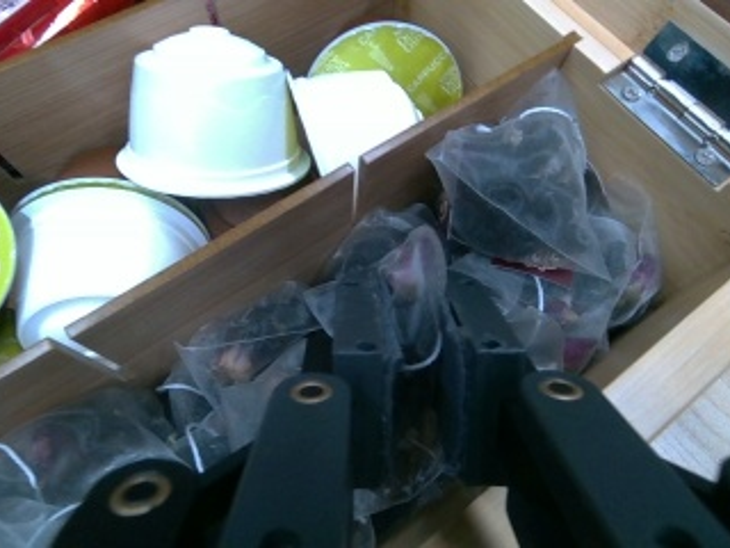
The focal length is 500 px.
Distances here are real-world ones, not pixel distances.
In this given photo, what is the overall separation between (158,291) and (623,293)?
11.1 centimetres

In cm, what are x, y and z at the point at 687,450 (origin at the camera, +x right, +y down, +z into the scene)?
(10.6, 5.8, 16.3)

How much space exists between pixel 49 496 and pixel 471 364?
3.45 inches

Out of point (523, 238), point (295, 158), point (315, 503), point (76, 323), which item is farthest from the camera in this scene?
point (295, 158)

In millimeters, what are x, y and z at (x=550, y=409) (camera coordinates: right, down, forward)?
(24, 18, 64)

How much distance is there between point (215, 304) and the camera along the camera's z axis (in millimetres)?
114

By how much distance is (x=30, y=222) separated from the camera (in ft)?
0.384

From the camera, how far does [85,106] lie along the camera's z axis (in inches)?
5.29

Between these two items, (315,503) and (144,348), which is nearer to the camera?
(315,503)

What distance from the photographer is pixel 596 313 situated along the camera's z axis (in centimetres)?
11.9

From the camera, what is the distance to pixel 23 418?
10.2cm

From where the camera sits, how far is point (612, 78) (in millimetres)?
127

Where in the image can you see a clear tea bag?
[411, 268]

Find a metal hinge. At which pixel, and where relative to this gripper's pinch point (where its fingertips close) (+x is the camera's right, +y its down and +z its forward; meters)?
(701, 97), offset (0.074, -0.050, 0.009)

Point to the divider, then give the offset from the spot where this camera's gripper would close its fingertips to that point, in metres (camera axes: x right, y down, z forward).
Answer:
(256, 245), offset (-0.032, -0.013, -0.004)

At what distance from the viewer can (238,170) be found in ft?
0.409

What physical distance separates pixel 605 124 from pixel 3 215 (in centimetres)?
15.0

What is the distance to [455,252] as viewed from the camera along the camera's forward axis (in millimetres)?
106

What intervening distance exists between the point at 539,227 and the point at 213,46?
9.0 cm

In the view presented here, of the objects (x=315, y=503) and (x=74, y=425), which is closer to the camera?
(x=315, y=503)
